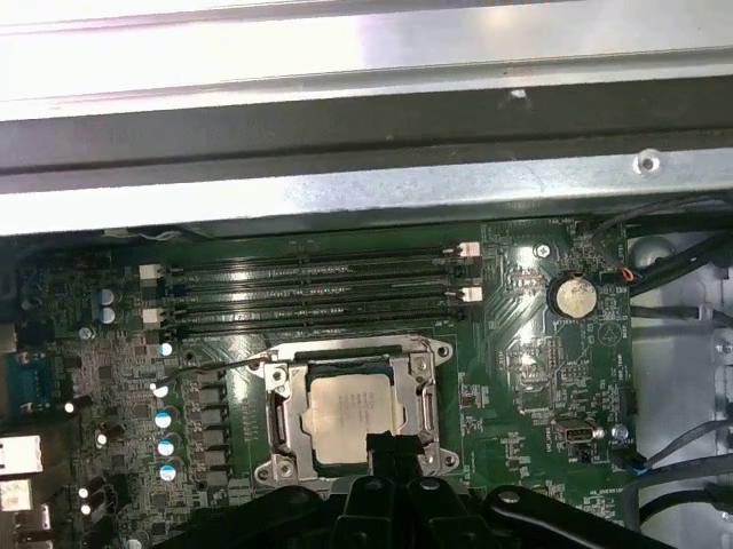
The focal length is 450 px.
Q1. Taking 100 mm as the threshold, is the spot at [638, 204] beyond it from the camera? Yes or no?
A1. Yes.

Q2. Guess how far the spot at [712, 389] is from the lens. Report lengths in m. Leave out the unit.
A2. 0.248

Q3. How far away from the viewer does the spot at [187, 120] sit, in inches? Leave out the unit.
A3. 3.0

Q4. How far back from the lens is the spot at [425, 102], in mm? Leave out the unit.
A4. 76

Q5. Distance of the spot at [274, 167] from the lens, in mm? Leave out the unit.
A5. 77

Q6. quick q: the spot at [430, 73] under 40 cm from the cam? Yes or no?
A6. Yes.

